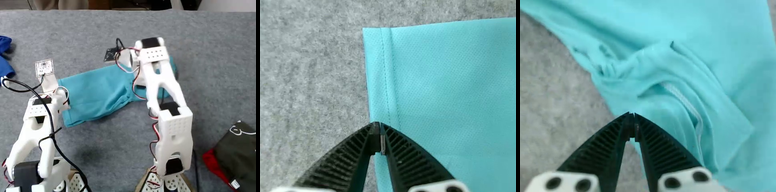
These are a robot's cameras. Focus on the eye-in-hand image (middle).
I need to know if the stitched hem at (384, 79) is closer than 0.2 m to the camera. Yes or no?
Yes

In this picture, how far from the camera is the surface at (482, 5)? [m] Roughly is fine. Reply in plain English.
The surface at (482, 5) lies at roughly 0.15 m from the camera.

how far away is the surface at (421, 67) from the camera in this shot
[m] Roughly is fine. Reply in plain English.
The surface at (421, 67) lies at roughly 0.14 m from the camera.

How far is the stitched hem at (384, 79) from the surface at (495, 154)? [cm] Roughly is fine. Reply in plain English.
The Euclidean distance from the stitched hem at (384, 79) to the surface at (495, 154) measures 9 cm.

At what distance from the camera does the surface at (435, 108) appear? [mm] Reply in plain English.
In camera coordinates, the surface at (435, 108) has a depth of 139 mm.

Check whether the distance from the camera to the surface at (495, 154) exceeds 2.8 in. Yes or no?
Yes

